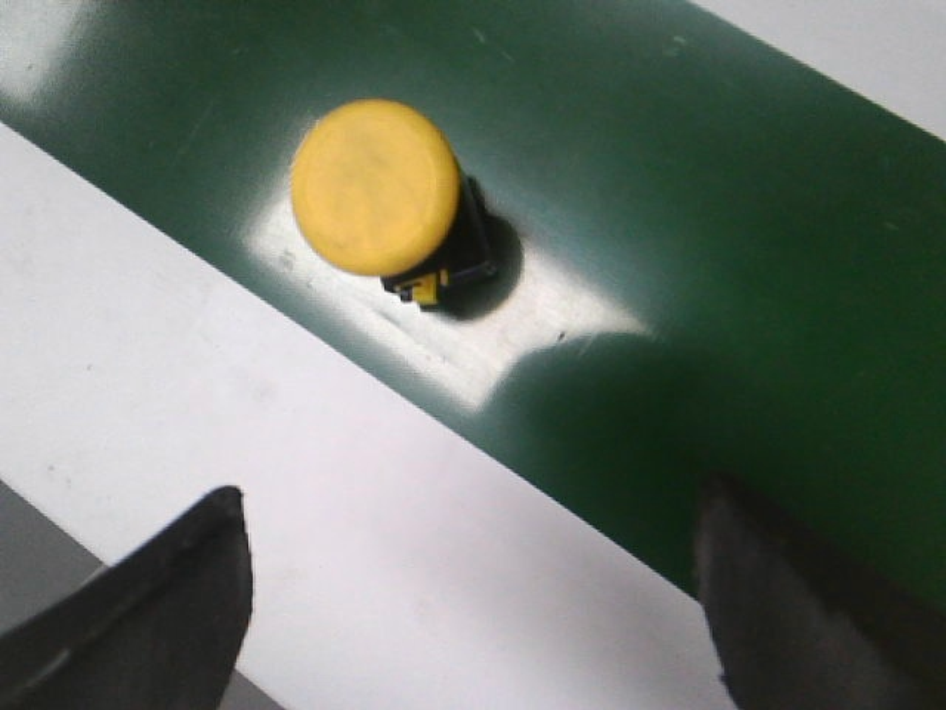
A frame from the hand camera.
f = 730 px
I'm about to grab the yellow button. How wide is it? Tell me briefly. The width of the yellow button is 3.9 cm.
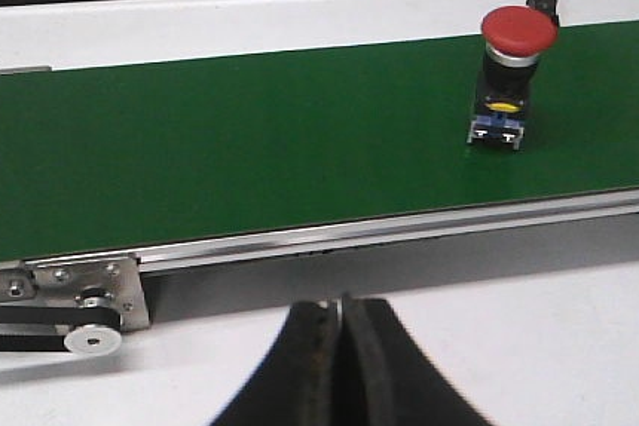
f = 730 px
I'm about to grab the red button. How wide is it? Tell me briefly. The width of the red button is 3.7 cm.
